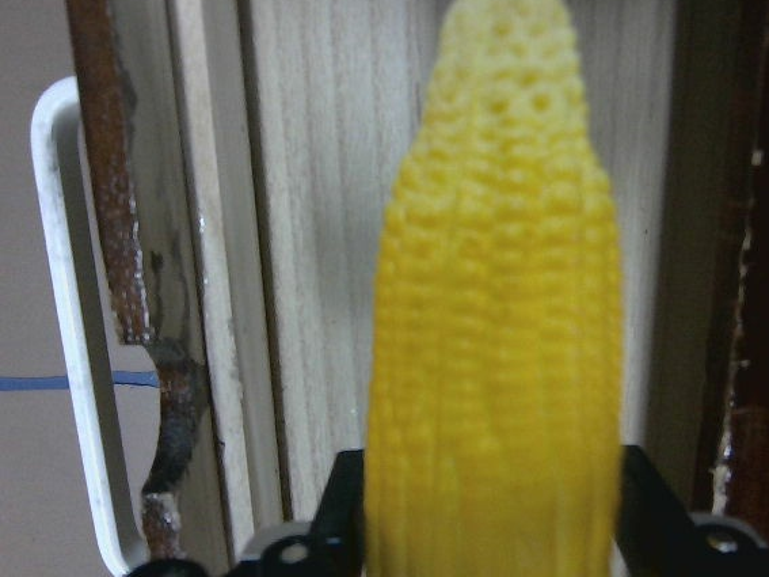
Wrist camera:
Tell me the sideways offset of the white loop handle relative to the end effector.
Lining my fingers up with the white loop handle takes a sideways move of 4.7 inches left.
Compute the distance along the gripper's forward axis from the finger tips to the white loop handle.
The white loop handle lies ahead of the gripper tips, along the gripper axis, by 0.9 inches.
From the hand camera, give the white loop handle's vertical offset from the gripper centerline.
In the wrist camera image, the vertical offset of the white loop handle from the gripper's pointing line is 3.5 inches up.
